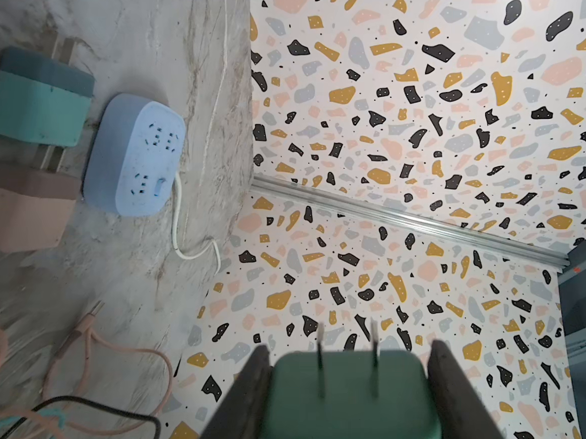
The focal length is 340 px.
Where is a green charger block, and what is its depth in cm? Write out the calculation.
Position in the image: (44, 92)
Endpoints: (28, 142), (52, 60)
Apparent size = √((52 − 28)² + (142 − 60)²) = 85 px
True size ≈ 4.4 cm
Depth = focal length × true size / apparent size = 340 × 4.4 / 85 = 17.6 cm
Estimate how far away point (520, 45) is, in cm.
59.0
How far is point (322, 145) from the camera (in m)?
0.840
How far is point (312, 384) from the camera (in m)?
0.082
